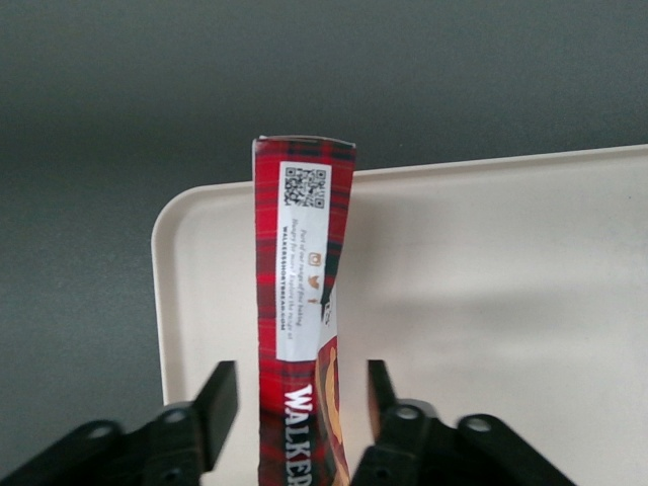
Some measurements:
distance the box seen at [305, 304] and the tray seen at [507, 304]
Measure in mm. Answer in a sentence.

The tray seen at [507, 304] lies at a distance from the box seen at [305, 304] of about 166 mm.

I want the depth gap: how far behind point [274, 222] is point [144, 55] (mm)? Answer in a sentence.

Measured from the camera, point [144, 55] sits behind point [274, 222] by 110 mm.

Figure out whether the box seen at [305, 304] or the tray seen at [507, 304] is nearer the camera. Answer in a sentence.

Of the tray seen at [507, 304] and the box seen at [305, 304], the one in front from the camera's view is the box.

